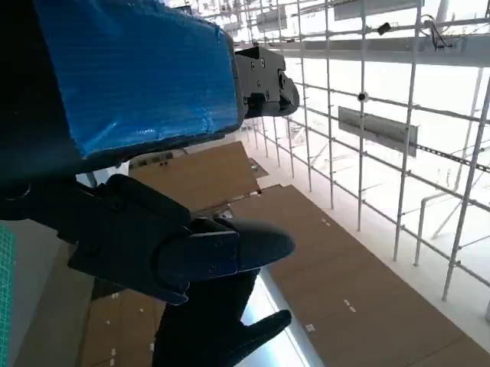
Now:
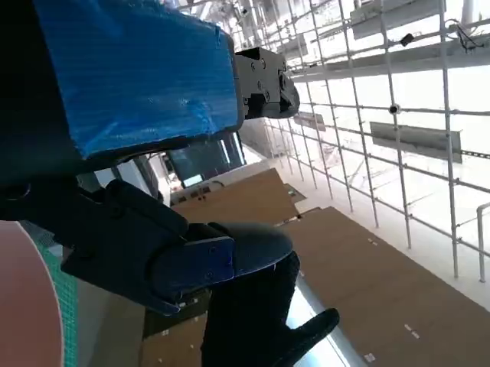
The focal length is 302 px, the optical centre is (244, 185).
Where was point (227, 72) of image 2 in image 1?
on the gripper
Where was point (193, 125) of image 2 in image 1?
on the gripper
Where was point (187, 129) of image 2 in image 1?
on the gripper
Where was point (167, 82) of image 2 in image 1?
on the gripper
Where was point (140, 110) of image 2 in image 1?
on the gripper
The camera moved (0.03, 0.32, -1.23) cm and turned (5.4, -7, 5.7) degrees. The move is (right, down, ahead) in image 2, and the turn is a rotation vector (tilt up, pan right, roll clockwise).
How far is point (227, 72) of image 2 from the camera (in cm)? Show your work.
Same point in image 1: it moves with the camera, so can't triangulate
Estimated depth ~ 6.8 cm
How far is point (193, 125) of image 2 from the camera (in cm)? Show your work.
Same point in image 1: it moves with the camera, so can't triangulate
Estimated depth ~ 6.2 cm
